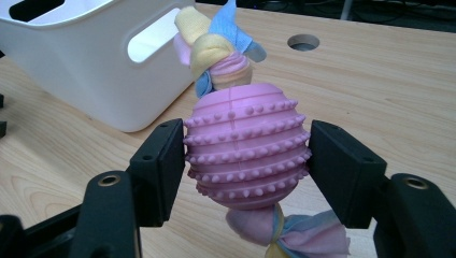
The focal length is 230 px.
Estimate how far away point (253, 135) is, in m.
0.081
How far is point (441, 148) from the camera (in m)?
0.228
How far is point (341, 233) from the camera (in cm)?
8.9
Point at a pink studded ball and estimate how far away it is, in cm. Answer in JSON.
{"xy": [245, 139], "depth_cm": 8.1}
